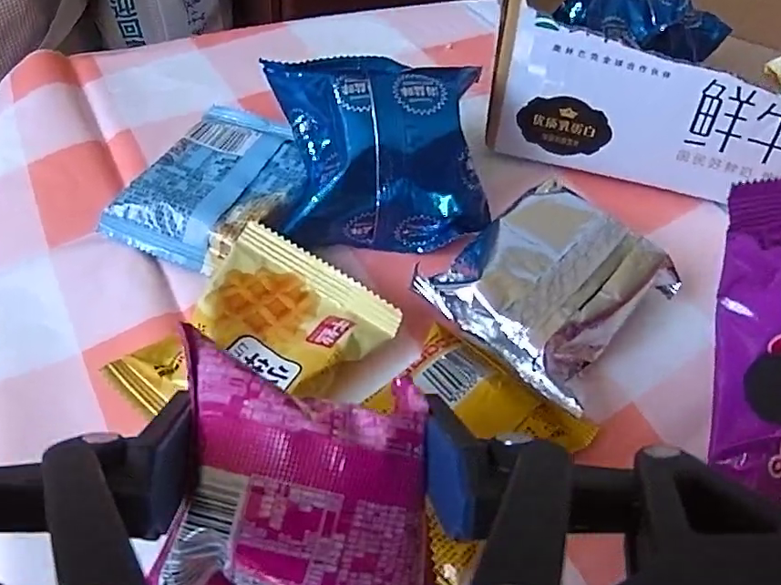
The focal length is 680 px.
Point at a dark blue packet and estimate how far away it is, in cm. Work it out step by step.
Position in the image: (373, 155)
Endpoints: (374, 57), (378, 250)
Apparent size = √((378 − 374)² + (250 − 57)²) = 193 px
Actual size ≈ 7.3 cm
Depth = focal length × actual size ÷ apparent size = 680 × 7.3 ÷ 193 = 25.7 cm
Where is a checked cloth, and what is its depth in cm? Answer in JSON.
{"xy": [45, 293], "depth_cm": 25.1}
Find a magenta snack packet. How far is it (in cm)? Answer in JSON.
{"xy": [308, 502], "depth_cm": 12.3}
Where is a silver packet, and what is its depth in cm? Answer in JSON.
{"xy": [554, 293], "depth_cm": 20.9}
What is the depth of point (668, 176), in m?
0.275
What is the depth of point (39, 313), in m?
0.245
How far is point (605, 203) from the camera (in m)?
0.281
